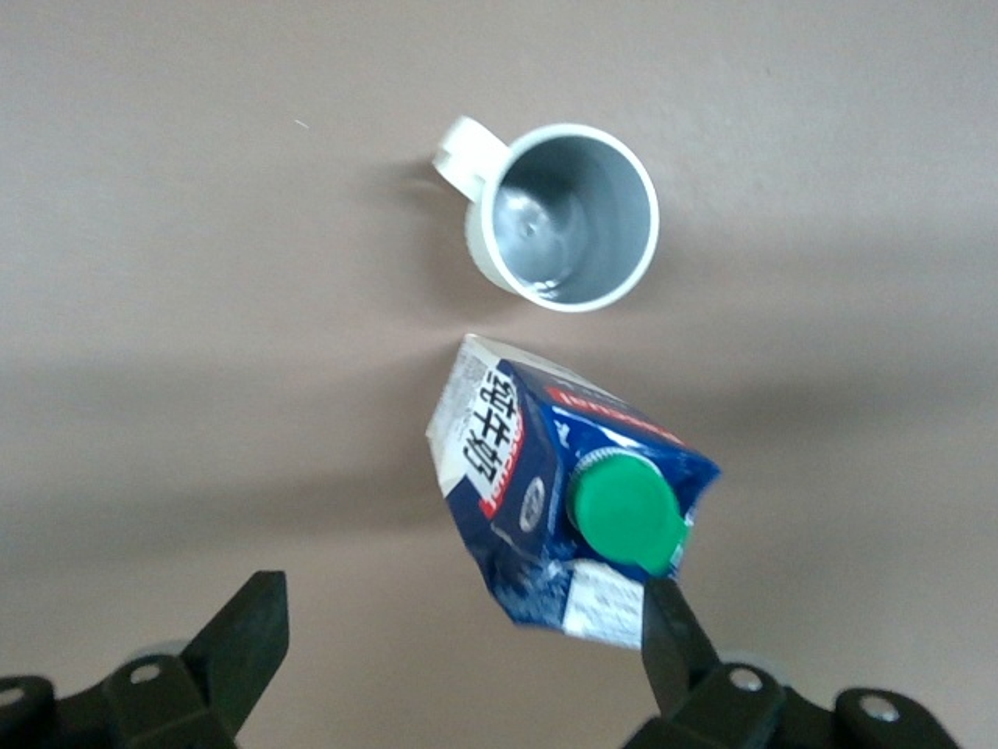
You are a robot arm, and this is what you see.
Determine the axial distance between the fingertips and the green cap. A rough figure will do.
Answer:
1 in
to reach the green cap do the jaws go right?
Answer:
yes
